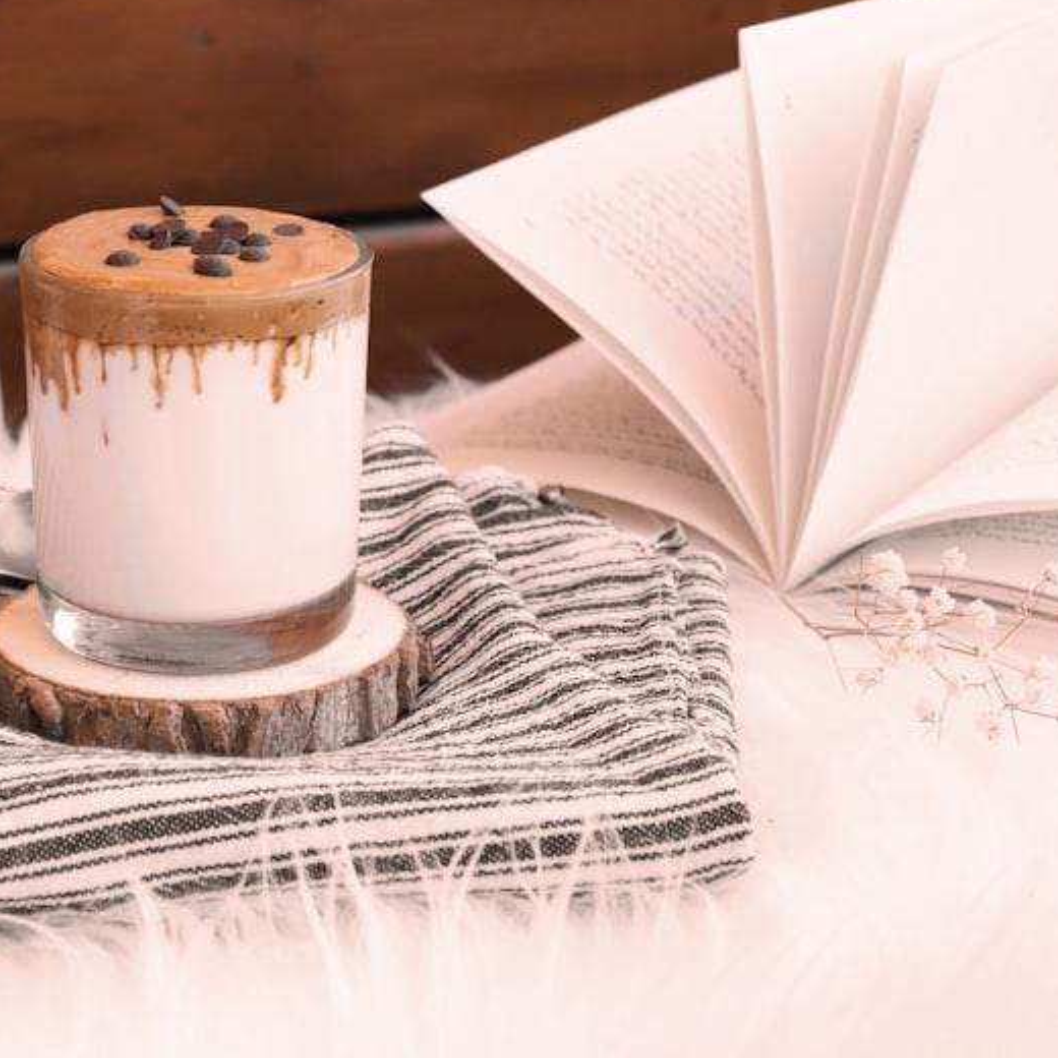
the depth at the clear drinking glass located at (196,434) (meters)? 0.693
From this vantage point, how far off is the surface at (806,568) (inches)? 33.3
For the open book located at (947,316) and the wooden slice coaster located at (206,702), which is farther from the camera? open book
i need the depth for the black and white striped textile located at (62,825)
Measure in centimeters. 66.0
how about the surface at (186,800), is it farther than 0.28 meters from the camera Yes.
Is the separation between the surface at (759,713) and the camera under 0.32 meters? No.
